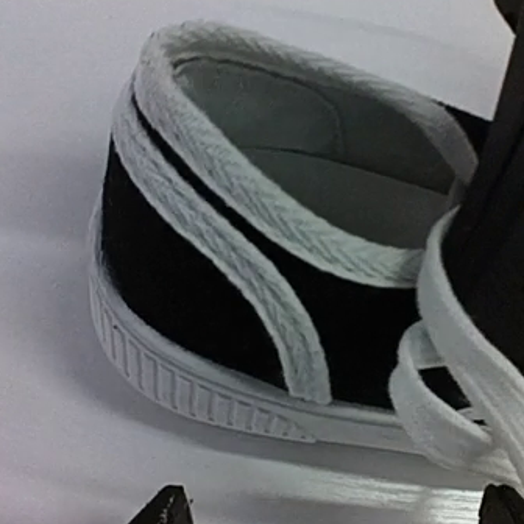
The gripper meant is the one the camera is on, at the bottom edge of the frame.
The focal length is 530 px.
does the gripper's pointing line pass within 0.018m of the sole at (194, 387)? no
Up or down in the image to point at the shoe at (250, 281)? Up, in the camera frame.
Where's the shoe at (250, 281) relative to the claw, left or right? My answer: left.
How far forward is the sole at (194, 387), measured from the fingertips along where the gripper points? Close to 0.025m.
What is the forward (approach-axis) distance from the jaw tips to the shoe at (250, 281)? Around 0.016m forward.
